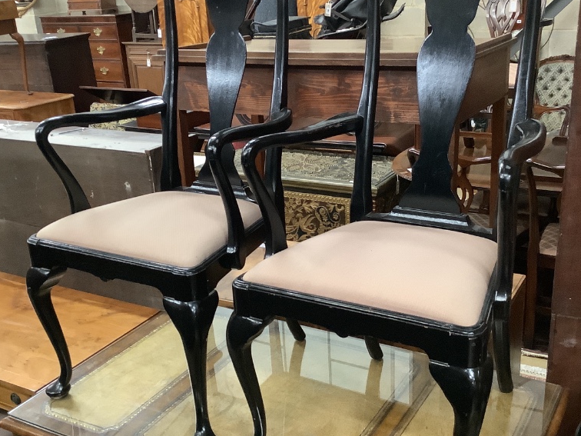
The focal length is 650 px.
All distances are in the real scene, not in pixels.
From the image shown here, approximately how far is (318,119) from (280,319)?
1.88m

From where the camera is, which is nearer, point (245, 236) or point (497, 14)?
point (245, 236)

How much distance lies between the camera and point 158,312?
217 cm

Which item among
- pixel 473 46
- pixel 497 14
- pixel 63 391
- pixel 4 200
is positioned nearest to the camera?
pixel 473 46

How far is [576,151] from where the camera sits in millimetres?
1225

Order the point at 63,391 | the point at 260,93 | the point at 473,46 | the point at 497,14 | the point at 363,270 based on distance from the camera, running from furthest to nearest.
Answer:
1. the point at 497,14
2. the point at 260,93
3. the point at 63,391
4. the point at 473,46
5. the point at 363,270

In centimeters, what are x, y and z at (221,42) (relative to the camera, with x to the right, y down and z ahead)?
(-17, -43, 163)

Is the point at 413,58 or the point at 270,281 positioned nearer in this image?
the point at 270,281

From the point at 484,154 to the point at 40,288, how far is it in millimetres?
1938

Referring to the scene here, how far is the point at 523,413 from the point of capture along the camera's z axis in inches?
54.4

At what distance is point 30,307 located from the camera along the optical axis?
232cm

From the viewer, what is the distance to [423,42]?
138cm

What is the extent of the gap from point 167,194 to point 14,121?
121 cm

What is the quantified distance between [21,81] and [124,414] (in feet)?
12.4

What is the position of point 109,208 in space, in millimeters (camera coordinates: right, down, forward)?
(-408, -20, 1487)

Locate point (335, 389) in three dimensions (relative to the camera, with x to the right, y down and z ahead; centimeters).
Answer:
(11, 42, 157)

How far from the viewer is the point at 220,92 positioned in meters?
1.63

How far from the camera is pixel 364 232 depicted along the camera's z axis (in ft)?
4.21

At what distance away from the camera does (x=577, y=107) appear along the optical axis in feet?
3.95

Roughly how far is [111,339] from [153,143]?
627 mm

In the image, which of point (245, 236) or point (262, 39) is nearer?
point (245, 236)

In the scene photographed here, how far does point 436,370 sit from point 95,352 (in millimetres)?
1229

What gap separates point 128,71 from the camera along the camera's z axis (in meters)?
5.94
